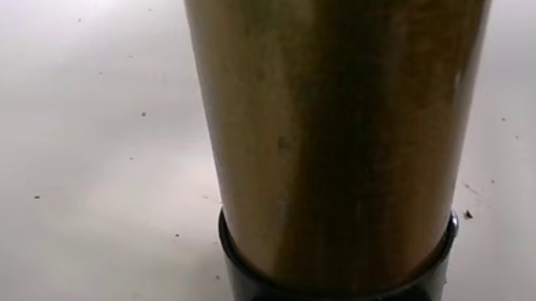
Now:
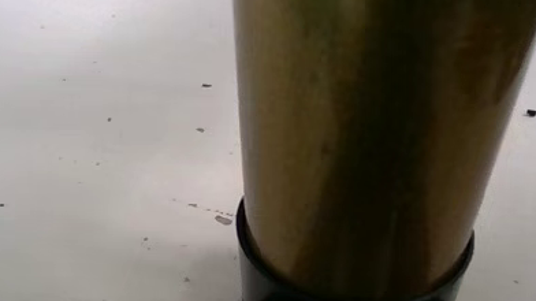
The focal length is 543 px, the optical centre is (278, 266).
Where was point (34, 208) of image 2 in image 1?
[65, 200]
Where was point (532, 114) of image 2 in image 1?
out of view
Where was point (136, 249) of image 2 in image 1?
[164, 245]
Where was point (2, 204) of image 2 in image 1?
[33, 195]
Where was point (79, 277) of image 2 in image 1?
[108, 270]
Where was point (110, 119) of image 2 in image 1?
[142, 113]
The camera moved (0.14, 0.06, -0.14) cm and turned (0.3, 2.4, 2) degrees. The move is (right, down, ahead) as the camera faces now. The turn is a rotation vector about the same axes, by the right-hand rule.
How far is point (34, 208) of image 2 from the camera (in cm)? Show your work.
In image 1: (65, 200)
Lens distortion: small
Without the rotation = (65, 200) rotated by (-0.3, -2.4, -2) degrees = (36, 210)
Disparity in x = 36 − 34 = 2 px, too small to triangulate
Depth by eye ≈ 13.2 cm
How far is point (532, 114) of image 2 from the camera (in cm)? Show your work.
In image 1: out of view, so can't triangulate
Depth by eye ≈ 16.8 cm
